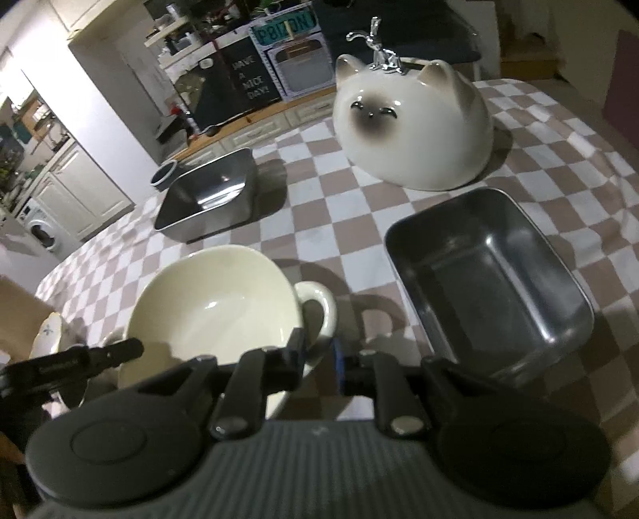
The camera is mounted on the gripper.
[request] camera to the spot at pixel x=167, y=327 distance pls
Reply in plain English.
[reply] The spot at pixel x=167, y=327 is at a depth of 9 in.
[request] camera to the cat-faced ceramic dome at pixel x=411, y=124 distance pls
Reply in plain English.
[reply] The cat-faced ceramic dome at pixel x=411, y=124 is at a depth of 9 in.
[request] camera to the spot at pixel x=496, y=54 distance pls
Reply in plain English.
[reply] The spot at pixel x=496, y=54 is at a depth of 54 in.
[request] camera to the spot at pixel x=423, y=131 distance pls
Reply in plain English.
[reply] The spot at pixel x=423, y=131 is at a depth of 9 in.
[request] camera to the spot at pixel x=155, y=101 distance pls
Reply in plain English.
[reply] The spot at pixel x=155, y=101 is at a depth of 71 in.
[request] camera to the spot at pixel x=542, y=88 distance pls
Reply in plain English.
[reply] The spot at pixel x=542, y=88 is at a depth of 57 in.
